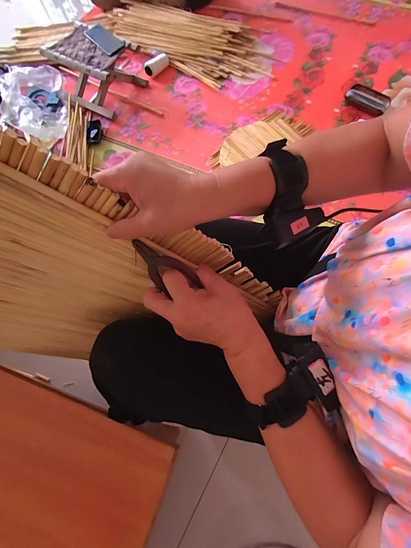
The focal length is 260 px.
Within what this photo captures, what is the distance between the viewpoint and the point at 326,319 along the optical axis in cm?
30.4

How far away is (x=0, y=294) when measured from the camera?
0.359 metres

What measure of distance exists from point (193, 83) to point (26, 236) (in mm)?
1084

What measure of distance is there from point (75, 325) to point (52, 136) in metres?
0.777

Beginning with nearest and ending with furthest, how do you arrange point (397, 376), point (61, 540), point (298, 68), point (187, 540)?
point (397, 376)
point (61, 540)
point (187, 540)
point (298, 68)

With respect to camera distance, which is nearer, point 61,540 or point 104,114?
point 61,540

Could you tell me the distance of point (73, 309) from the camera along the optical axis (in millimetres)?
411

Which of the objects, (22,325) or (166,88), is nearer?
(22,325)

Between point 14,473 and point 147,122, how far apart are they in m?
1.065

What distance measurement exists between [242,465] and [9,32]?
203.9 cm

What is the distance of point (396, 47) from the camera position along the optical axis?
1.096 metres

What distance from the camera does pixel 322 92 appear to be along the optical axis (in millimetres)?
1009

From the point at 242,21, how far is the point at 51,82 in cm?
87.0

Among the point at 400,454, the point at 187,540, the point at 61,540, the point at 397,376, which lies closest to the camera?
the point at 400,454

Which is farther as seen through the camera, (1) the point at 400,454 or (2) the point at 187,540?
(2) the point at 187,540

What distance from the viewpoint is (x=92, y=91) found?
1.057 meters

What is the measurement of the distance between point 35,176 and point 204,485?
78.1 centimetres

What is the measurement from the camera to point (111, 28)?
3.752ft

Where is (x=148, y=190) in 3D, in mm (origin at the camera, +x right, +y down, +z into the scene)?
(-51, -74, 229)

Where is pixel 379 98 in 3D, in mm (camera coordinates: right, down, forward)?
(633, -640, 941)

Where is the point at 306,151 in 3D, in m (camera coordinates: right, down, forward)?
(0.103, -0.125, 0.263)

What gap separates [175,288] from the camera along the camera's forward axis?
0.273m

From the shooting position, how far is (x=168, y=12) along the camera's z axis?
3.505 ft
